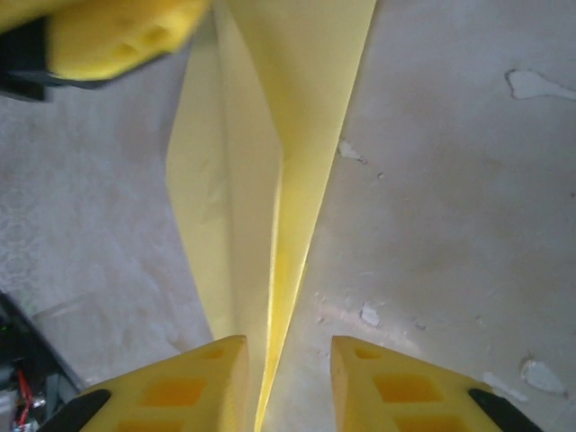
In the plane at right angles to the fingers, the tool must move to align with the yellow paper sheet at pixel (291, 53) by 0.1 cm to the right and 7.1 cm up.
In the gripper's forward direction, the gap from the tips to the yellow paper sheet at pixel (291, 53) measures 7.7 cm.
